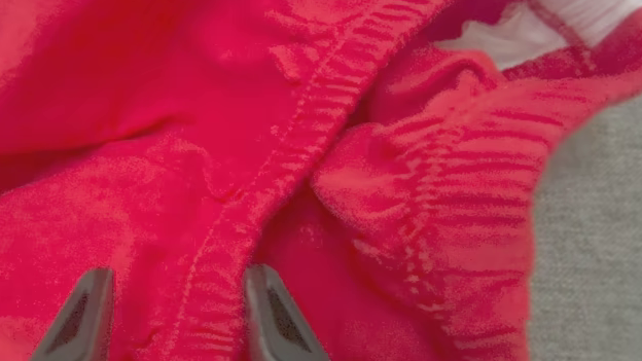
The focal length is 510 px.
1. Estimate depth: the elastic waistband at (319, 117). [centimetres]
12.0
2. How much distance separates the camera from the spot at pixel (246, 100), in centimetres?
14.5
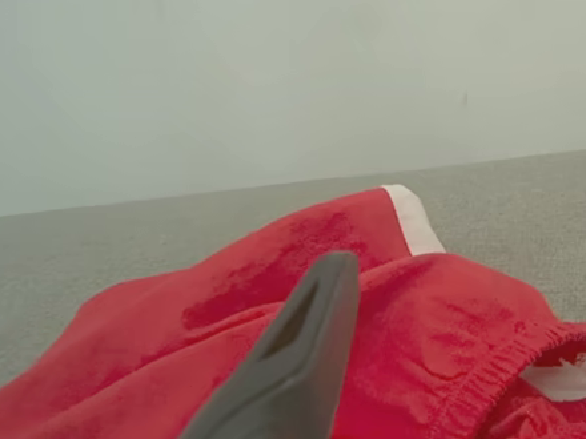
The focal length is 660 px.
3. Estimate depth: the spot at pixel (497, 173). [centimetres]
42.1
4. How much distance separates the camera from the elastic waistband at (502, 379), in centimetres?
18.6
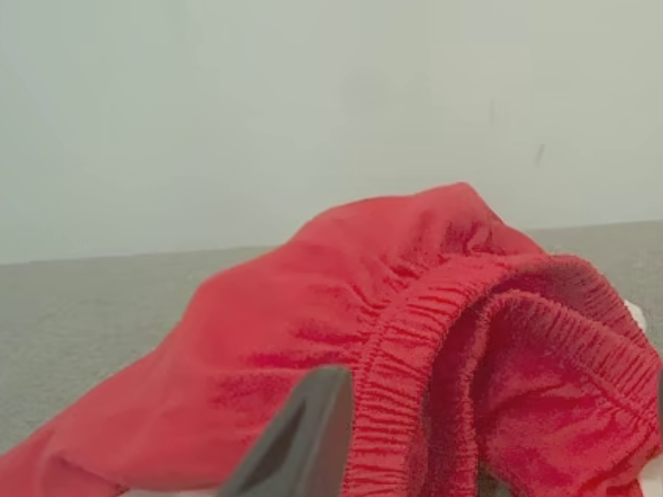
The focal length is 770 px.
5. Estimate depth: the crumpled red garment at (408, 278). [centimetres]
21.6
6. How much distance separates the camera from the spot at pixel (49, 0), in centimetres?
70.8
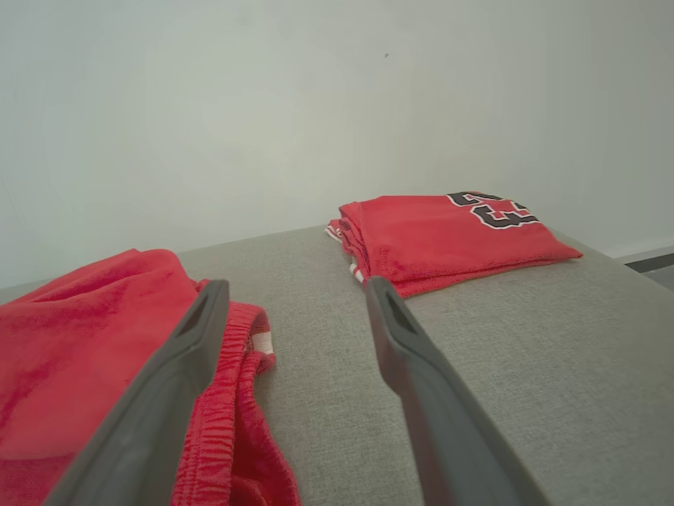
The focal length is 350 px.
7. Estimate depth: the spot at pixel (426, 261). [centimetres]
30.3
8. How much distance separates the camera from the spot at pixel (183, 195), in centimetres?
58.5
